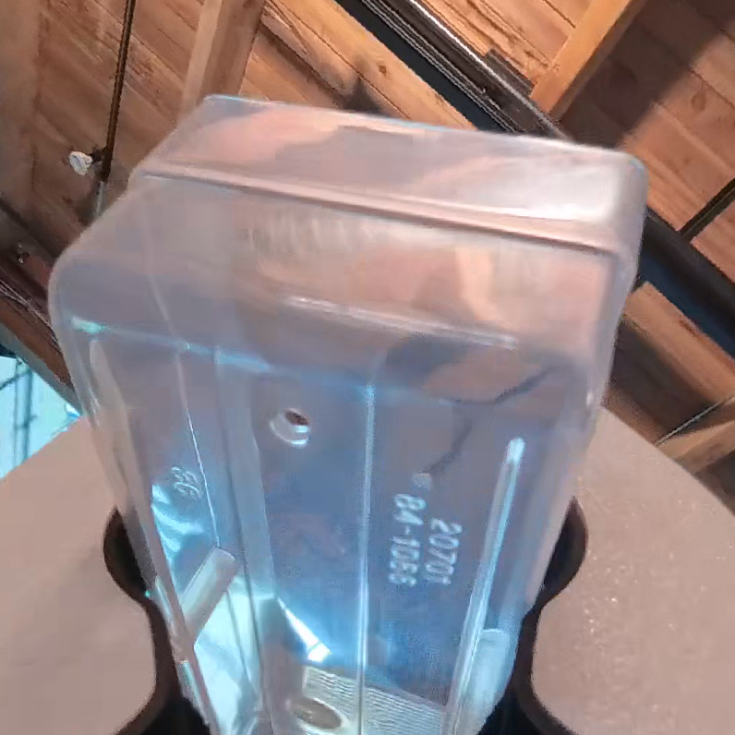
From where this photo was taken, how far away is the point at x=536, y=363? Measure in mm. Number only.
64
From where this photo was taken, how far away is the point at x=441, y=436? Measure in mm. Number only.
69
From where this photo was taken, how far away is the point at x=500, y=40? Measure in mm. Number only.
2728
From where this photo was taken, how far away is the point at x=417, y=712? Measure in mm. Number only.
100
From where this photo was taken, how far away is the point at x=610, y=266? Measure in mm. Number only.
72
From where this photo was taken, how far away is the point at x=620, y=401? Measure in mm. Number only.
3131
